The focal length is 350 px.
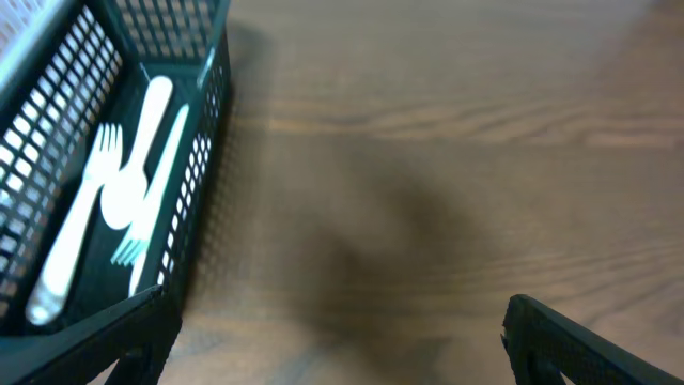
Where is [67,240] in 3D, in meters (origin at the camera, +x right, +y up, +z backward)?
(-0.200, -0.036, -0.254)

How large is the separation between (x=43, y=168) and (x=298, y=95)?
22.0cm

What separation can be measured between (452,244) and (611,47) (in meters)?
0.368

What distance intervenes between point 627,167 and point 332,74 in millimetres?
313

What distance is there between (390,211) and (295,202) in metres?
0.082

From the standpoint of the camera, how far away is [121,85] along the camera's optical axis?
1.108ft

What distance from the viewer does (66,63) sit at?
0.271 meters

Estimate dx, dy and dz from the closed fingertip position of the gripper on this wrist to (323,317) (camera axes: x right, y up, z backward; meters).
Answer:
(-0.011, -0.057, -0.157)

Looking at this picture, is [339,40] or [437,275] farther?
[339,40]

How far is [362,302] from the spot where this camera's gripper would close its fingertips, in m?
0.172

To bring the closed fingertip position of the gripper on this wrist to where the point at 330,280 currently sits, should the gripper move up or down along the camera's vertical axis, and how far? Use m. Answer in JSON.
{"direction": "down", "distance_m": 0.034}

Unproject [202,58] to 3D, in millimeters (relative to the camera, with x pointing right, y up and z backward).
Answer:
(-140, 136, -354)

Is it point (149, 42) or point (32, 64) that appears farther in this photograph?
point (149, 42)

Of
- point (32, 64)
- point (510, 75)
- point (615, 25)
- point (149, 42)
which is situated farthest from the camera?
point (615, 25)

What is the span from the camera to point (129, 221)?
0.267 metres

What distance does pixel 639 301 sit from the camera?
0.893 ft

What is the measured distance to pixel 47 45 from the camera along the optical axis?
0.829 feet

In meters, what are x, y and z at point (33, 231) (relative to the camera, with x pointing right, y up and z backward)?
(-0.214, -0.028, -0.241)

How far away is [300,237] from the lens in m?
0.281

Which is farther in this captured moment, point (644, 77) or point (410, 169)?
point (644, 77)

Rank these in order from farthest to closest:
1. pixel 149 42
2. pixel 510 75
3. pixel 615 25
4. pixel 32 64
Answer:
pixel 615 25, pixel 510 75, pixel 149 42, pixel 32 64

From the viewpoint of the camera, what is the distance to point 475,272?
276 mm

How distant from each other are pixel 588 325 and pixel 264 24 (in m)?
0.437

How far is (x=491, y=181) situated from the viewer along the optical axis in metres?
0.320

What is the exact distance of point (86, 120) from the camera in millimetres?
293

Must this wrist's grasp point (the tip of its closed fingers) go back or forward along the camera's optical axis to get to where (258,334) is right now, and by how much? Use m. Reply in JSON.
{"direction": "forward", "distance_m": 0.148}

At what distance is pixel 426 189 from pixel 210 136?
0.633ft
